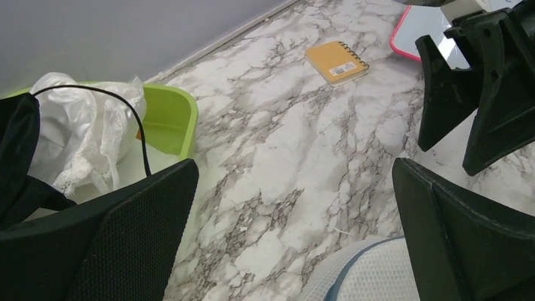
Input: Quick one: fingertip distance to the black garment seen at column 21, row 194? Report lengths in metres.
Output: approximately 0.276 m
